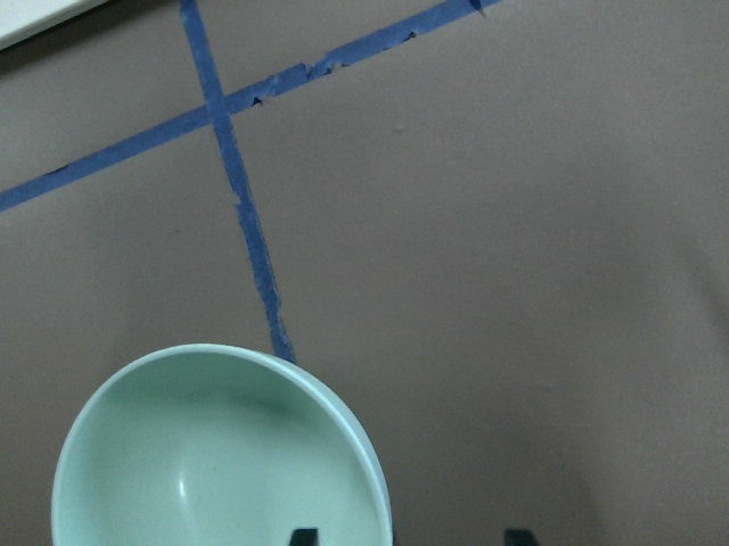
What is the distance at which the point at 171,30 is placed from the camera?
261 millimetres

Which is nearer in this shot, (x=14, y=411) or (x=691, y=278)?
(x=691, y=278)

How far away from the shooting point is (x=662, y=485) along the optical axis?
20.5 centimetres

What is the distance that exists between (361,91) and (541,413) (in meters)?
0.160

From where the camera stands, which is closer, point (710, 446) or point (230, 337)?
point (710, 446)

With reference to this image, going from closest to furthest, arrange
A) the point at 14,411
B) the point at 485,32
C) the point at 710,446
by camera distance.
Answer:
1. the point at 710,446
2. the point at 485,32
3. the point at 14,411

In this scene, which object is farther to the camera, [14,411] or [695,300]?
[14,411]

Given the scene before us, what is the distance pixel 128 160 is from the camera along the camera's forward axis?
10.43 inches

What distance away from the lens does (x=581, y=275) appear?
0.704 ft

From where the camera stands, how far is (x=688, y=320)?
0.205 m

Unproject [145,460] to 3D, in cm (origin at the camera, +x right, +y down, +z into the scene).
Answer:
(-9.6, 8.2, 22.9)

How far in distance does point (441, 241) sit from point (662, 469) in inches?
4.92

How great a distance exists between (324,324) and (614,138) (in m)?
0.145

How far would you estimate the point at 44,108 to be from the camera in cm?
27.7

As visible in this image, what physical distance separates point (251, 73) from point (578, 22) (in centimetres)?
14.6

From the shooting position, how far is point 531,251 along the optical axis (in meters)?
0.219

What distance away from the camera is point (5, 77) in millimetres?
284

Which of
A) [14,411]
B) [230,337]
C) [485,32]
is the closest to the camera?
[485,32]

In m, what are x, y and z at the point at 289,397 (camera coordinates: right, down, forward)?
(-0.032, 0.054, 0.224)

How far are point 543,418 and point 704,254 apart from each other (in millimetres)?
90

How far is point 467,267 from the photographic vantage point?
225mm

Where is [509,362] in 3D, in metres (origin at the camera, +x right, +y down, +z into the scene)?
(0.060, 0.038, 0.220)

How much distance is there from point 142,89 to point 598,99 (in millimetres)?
214
